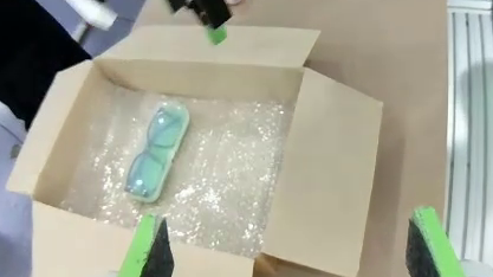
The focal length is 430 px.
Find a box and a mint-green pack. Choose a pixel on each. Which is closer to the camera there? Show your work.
Box: at (331, 169), depth ≈ 49.8 cm
Mint-green pack: at (156, 152), depth ≈ 61.7 cm
Depths: 49.8 < 61.7
Closer to the camera: box
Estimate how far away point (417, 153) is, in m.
0.57
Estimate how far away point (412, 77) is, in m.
0.64
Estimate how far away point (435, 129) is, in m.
0.59
